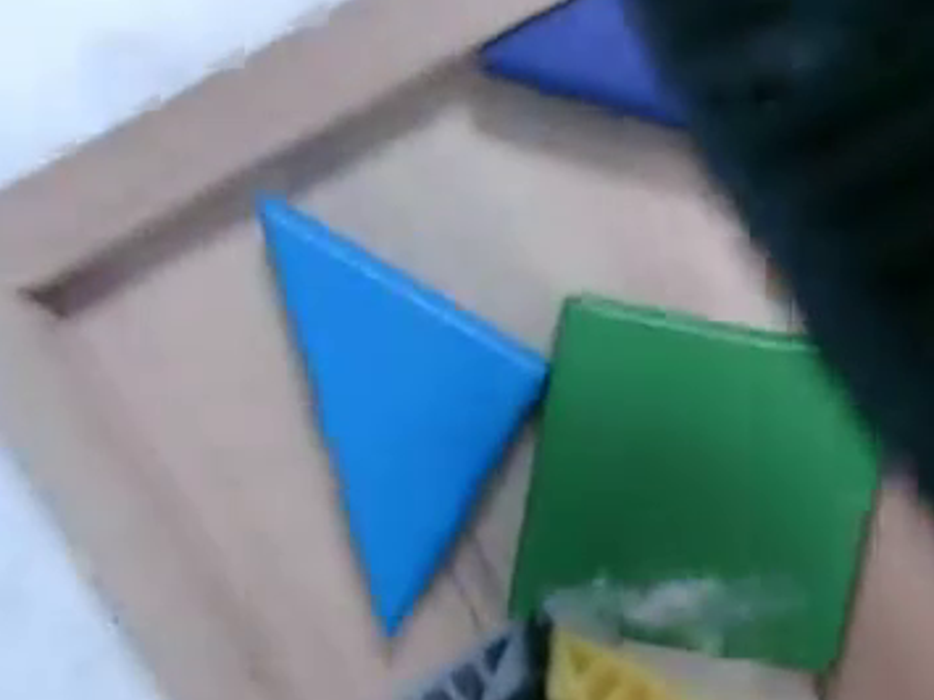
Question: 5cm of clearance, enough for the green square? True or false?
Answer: True.

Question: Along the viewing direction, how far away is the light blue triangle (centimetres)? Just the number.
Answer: 12.9

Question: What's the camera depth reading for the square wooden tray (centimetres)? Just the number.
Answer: 12.4

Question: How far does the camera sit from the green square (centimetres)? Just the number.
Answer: 13.1

